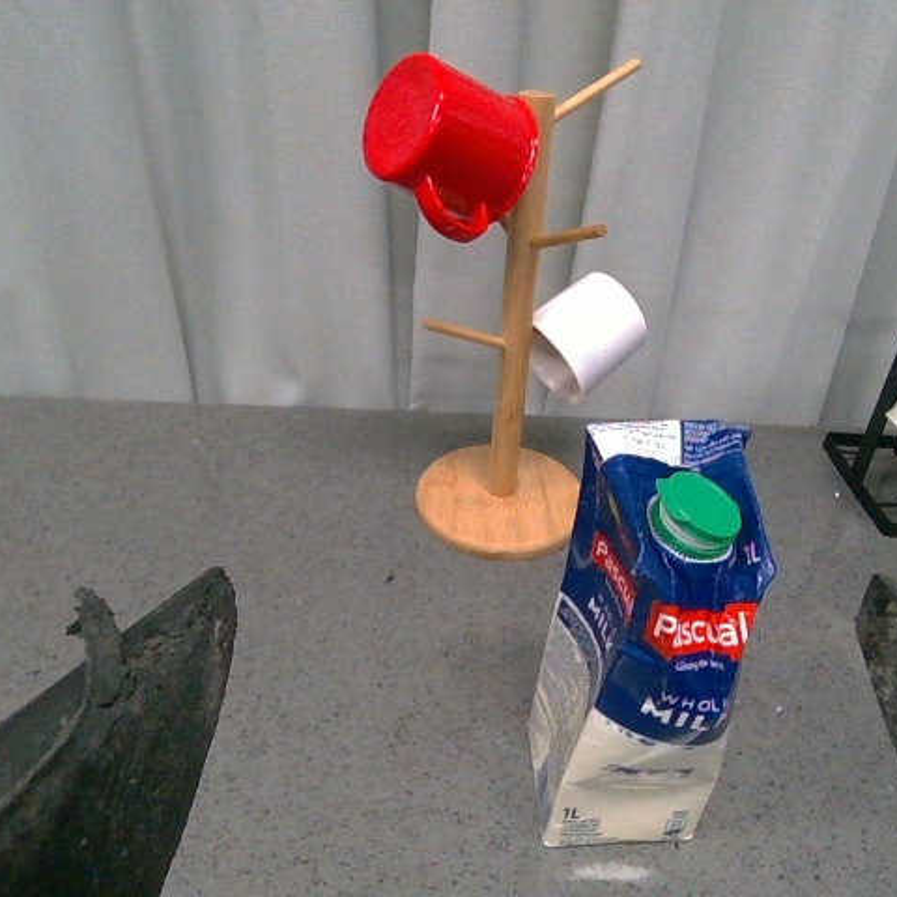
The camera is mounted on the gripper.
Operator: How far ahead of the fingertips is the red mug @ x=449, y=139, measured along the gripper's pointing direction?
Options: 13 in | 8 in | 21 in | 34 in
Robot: 13 in
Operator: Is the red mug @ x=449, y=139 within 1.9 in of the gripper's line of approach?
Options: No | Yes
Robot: Yes
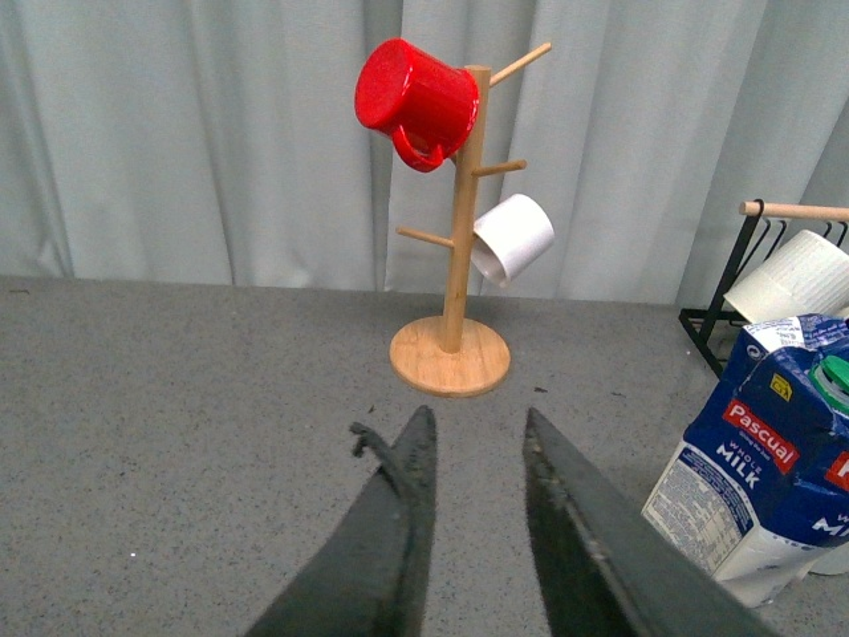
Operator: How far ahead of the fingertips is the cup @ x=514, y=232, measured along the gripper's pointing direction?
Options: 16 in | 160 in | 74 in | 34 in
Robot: 16 in
